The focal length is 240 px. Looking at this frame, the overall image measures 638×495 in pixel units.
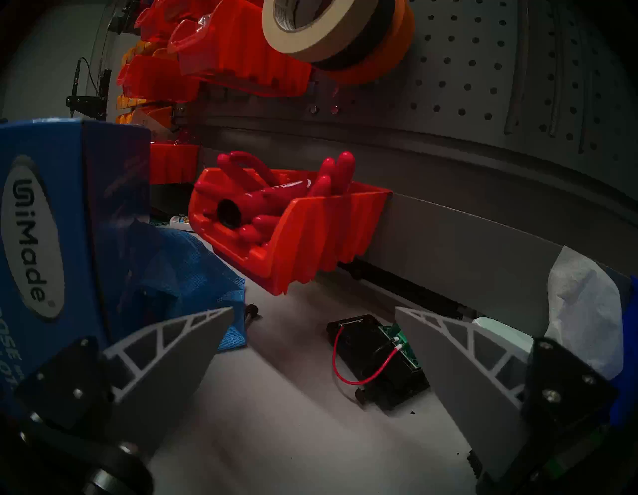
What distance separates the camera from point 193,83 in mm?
458

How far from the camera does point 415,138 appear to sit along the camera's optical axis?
0.249 metres

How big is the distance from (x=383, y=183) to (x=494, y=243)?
0.137 metres

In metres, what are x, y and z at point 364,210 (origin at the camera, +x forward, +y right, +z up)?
(0.210, 0.044, 0.031)

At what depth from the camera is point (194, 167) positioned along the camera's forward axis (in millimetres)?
469

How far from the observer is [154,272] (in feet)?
0.535

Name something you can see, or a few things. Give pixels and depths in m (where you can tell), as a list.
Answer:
- red wire [335, 360]
- towel [194, 276]: 0.210 m

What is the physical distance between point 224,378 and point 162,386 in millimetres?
146

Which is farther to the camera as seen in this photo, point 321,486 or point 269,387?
point 269,387

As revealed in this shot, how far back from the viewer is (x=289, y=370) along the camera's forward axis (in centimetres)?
20.9

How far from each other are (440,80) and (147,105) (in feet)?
2.286

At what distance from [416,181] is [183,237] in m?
0.241

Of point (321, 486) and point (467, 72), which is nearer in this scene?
point (321, 486)

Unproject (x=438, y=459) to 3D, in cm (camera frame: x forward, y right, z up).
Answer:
(14.5, 9.0, -15.6)

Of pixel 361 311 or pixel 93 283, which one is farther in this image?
pixel 361 311

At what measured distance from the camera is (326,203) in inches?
6.17

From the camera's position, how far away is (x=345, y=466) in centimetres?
13.8

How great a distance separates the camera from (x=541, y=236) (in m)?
0.198
